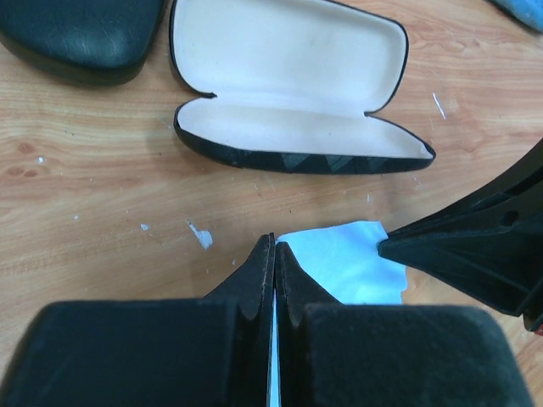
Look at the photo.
Query: Camera-to-spot at <491, 88> range?
(1) 2.973 m
(2) 0.361 m
(3) 1.472 m
(4) 0.729 m
Result: (2) 0.361 m
Query: Could you estimate how far the spot at <344, 387> is from the camera? (Unit: metres)
Result: 0.030 m
Query: In this picture, how far from the camera is the spot at <343, 225>?
(1) 0.656 m
(2) 0.370 m
(3) 0.209 m
(4) 1.161 m
Result: (3) 0.209 m
Query: which is nearer, the spot at <177, 252> or the spot at <317, 83>
(1) the spot at <177, 252>
(2) the spot at <317, 83>
Result: (1) the spot at <177, 252>
Query: What's the depth to the spot at <454, 108>?
(1) 0.600 m
(2) 0.314 m
Result: (2) 0.314 m
Query: How far is the spot at <177, 252> from the spot at <343, 225>?
(1) 0.103 m
(2) 0.031 m
(3) 0.017 m
(4) 0.056 m
Result: (1) 0.103 m
Query: Checking: how far is the spot at <442, 368> from my camera right now?
(1) 0.015 m
(2) 0.031 m
Result: (2) 0.031 m
